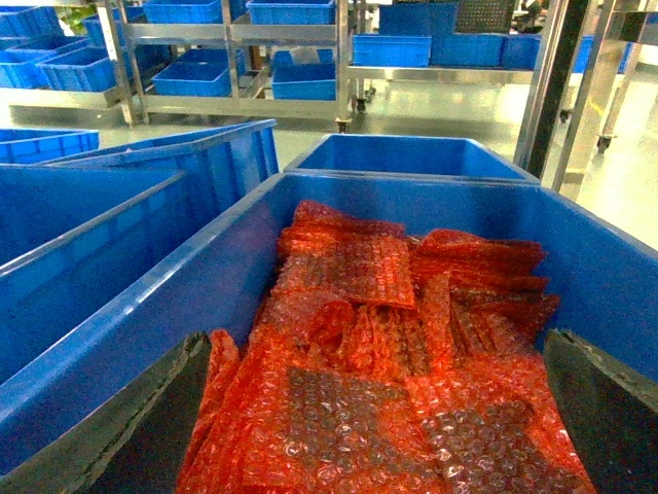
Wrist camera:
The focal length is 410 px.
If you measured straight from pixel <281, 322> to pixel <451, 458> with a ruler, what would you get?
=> 196 millimetres
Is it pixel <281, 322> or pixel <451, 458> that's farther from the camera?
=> pixel <281, 322>
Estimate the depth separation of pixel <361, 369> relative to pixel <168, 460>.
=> 225 millimetres
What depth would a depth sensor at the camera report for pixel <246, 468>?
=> 198 millimetres
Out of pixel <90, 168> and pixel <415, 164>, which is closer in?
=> pixel <90, 168>
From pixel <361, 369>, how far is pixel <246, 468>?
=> 129 millimetres
